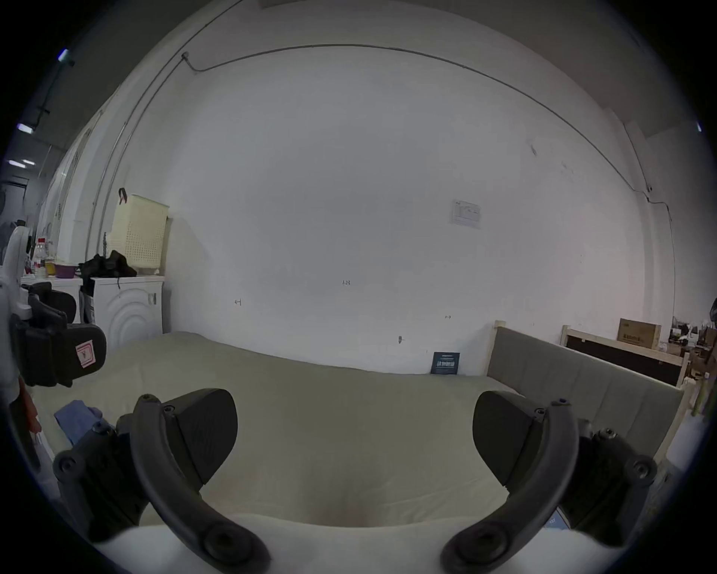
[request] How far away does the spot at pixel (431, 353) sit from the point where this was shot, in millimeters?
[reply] 1166 mm.
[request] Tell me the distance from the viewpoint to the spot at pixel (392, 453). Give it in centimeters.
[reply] 47.6 cm.
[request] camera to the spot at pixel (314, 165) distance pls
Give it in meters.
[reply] 1.120 m.
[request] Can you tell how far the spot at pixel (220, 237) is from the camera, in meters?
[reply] 1.125 m.
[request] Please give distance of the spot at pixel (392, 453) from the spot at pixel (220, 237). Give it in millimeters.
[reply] 1397 mm.
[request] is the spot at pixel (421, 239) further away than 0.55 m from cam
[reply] Yes.
